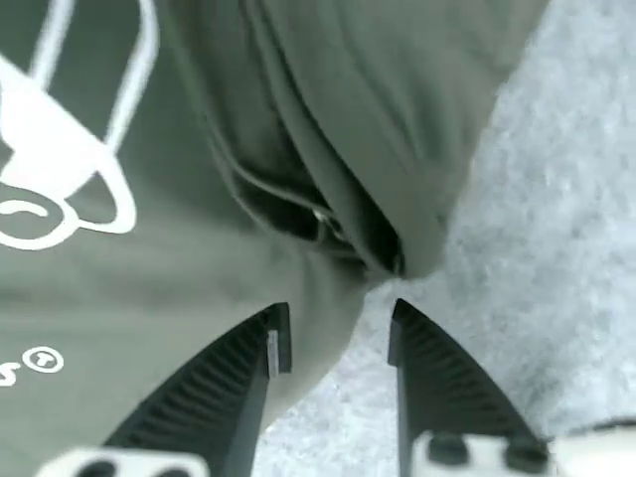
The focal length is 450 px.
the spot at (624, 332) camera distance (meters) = 0.199
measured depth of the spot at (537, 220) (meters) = 0.162
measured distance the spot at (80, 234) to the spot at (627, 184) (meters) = 0.181
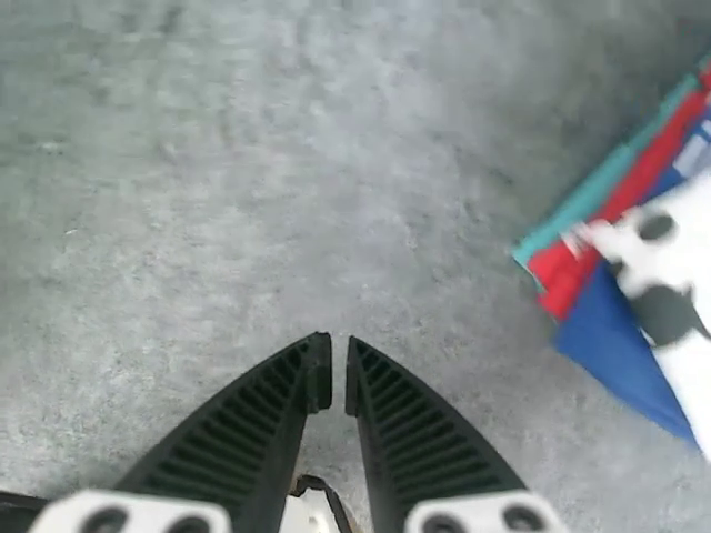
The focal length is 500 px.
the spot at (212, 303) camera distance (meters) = 0.233
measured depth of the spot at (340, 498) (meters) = 0.270
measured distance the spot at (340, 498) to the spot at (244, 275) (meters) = 0.133
